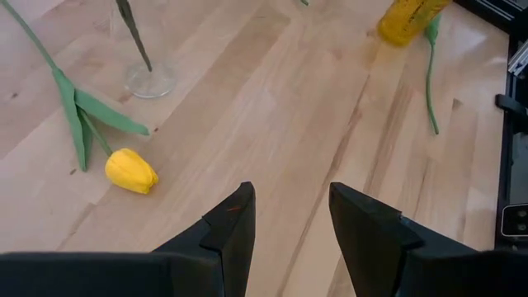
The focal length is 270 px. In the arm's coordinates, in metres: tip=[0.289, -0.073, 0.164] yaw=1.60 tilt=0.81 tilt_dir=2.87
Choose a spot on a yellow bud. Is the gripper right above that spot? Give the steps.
Yellow bud: at (130, 172)
Going straight down, the gripper lands at: (226, 238)
Error right in the picture ≈ -0.092 m
Error up in the picture ≈ 0.052 m
Picture right, in the arm's axes = (cos(yaw), sin(yaw)) = (cos(1.60), sin(1.60)) = (-0.029, 1.000)
Picture up, in the arm's axes = (-sin(yaw), cos(yaw)) = (-1.000, -0.029)
Move = error right × picture right + error up × picture up = -0.092 × (-0.029, 1.000) + 0.052 × (-1.000, -0.029) = (-0.049, -0.094) m
Target = tip + move = (0.289, -0.073) + (-0.049, -0.094) = (0.240, -0.167) m
Length of the move = √((-0.049)² + (-0.094)²) = 0.106 m
Lined up (within 0.02 m)? 0.106 ≥ 0.02, so no
